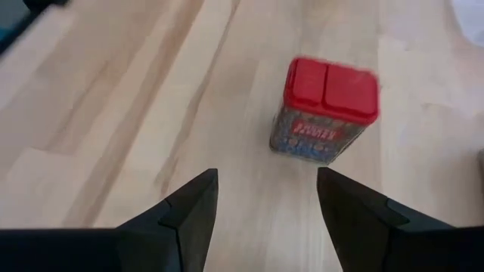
**Question:** What is the lateral distance, with direction, from the gripper tips to the small jar (millimetres)?
**Answer:** 47 mm to the right to line up with the small jar.

**Question:** how far ahead of the gripper tips is the small jar along its axis
Measure in millimetres.
**Answer:** 64 mm along the approach axis.

